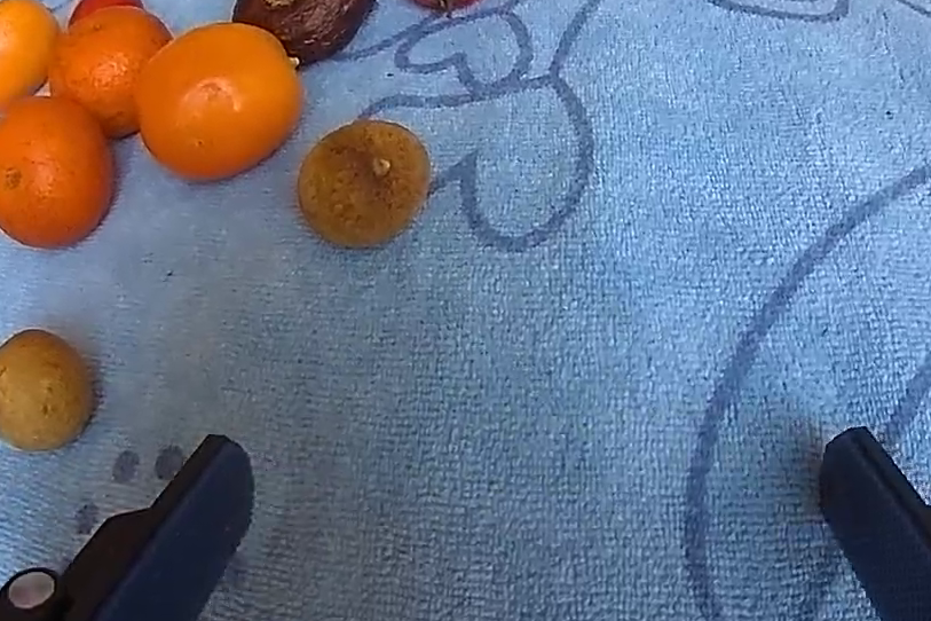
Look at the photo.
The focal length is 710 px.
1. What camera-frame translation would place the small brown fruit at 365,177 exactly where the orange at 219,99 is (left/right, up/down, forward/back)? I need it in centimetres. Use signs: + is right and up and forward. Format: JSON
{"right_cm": -3.8, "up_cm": 1.9, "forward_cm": 1.2}
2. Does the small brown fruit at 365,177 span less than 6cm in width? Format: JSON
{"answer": true}
